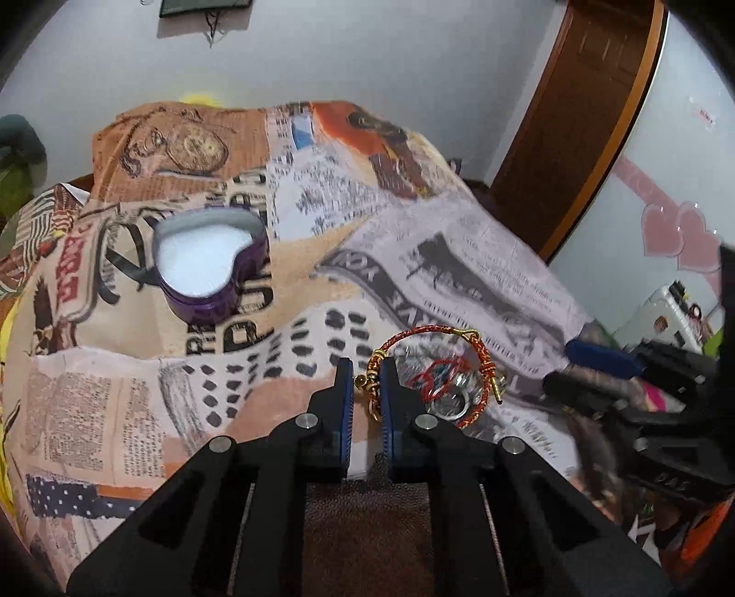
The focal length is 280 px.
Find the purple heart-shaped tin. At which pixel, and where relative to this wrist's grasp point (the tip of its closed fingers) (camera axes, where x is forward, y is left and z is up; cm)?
(209, 271), offset (5.1, 11.5, 5.2)

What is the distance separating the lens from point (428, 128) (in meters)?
1.522

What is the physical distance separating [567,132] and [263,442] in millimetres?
2120

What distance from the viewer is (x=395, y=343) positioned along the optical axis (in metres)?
0.167

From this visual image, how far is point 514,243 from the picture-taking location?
343 millimetres

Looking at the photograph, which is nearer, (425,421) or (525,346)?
(425,421)

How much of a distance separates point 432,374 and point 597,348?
0.110 m

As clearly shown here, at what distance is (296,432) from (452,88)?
187.6 cm

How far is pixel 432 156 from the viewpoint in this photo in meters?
0.596

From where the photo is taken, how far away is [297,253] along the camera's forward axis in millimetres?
242

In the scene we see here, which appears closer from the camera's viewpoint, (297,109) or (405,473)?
(405,473)

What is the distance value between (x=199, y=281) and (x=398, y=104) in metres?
1.587

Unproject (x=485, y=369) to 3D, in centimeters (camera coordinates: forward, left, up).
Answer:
(12.7, -5.7, -3.6)

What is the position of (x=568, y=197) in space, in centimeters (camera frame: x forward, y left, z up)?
(141.3, -129.6, 63.8)

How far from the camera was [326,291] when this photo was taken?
181 millimetres

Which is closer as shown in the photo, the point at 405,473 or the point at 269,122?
the point at 405,473

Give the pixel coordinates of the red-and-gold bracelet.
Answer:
(434,363)

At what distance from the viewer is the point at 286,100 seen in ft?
3.541

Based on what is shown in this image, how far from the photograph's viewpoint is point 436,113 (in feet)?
4.732
